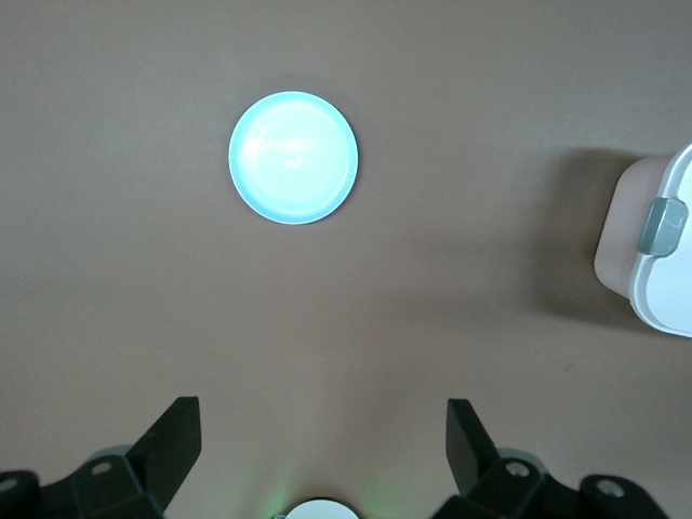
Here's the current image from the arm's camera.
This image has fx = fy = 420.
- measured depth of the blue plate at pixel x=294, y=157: 604 millimetres
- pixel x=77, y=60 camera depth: 594 millimetres
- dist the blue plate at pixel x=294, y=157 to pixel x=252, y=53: 155 millimetres
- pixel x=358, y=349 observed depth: 670 millimetres
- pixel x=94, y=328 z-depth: 674 millimetres
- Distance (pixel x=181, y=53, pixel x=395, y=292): 465 millimetres
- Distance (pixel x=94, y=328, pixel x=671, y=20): 960 millimetres
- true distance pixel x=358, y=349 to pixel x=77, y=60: 594 millimetres
